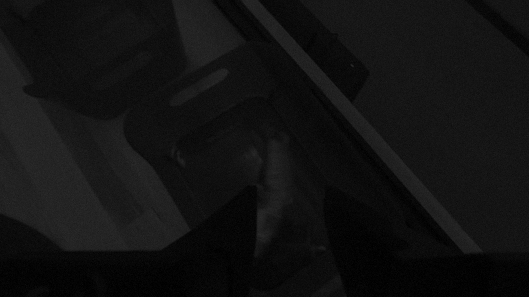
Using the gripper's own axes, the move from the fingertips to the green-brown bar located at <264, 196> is 0.012 m to the left, 0.067 m down and 0.114 m forward.
